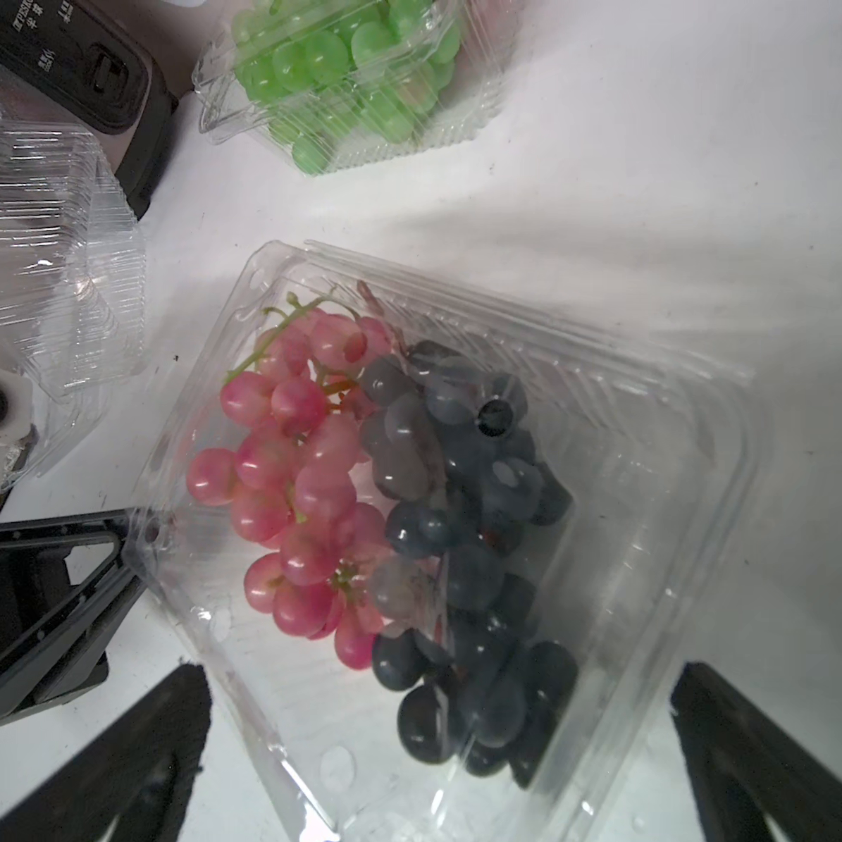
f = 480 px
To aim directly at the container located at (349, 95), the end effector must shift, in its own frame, up.
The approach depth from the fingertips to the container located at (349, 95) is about 7 inches.
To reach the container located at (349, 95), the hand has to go left.
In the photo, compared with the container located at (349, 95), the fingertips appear lower.
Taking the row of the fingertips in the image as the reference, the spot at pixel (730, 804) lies below it.
